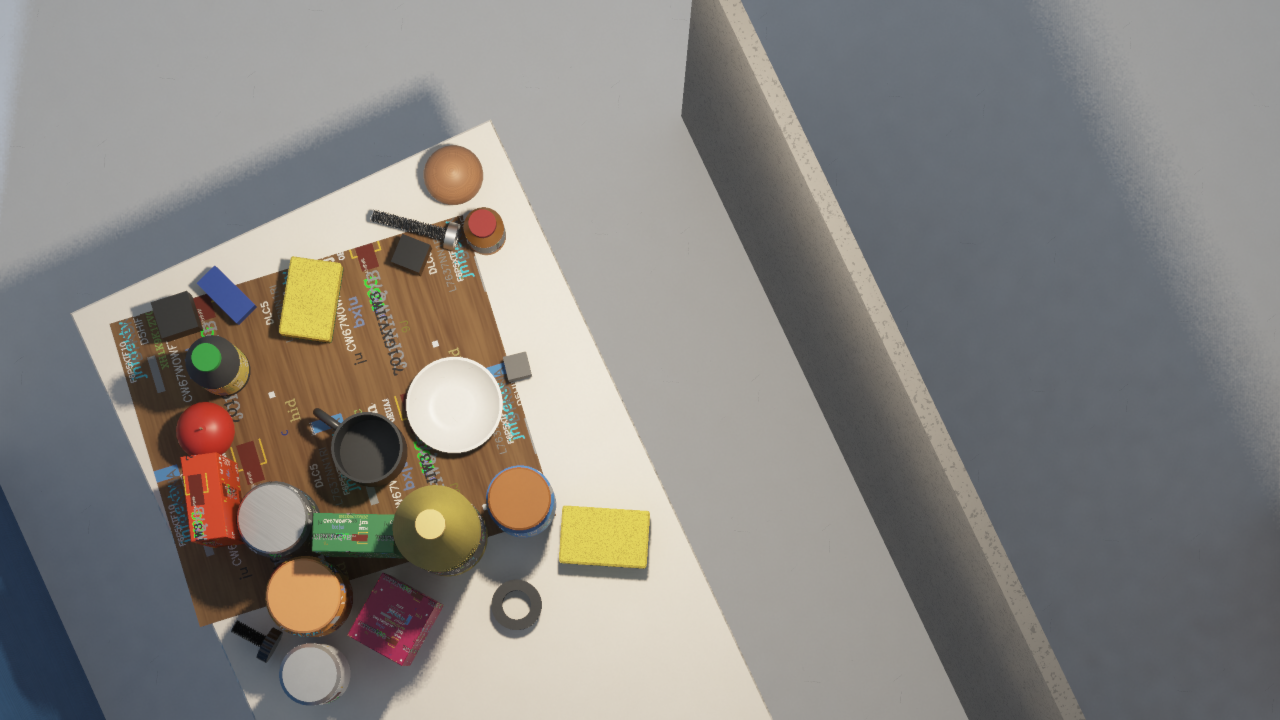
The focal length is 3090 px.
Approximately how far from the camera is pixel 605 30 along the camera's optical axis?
13.523 feet

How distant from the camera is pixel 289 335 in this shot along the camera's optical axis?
341.9 cm

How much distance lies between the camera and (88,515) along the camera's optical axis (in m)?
4.056

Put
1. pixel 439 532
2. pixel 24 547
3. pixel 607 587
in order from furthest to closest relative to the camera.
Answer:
pixel 24 547, pixel 607 587, pixel 439 532

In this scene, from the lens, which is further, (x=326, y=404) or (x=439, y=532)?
(x=326, y=404)

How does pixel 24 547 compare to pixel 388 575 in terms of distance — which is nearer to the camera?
pixel 388 575

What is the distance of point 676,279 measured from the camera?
13.416ft

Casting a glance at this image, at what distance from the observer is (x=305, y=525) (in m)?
3.298

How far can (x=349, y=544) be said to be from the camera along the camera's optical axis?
325.3cm

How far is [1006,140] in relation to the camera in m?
4.109

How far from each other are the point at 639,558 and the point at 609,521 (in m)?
0.052

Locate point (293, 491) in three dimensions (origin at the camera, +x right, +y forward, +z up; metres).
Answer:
(-0.371, 3.301, -0.141)

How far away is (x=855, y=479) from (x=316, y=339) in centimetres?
91.4

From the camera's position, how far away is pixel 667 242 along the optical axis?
4.094 m

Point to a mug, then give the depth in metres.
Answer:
(366,447), 3.428 metres

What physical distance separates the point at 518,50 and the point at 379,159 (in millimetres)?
236

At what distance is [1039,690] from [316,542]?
770 millimetres

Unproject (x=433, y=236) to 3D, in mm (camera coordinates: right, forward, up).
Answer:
(-230, 3438, 138)

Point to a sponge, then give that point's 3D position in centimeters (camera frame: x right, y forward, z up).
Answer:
[604,537], at (-3.9, 338.9, -19.5)
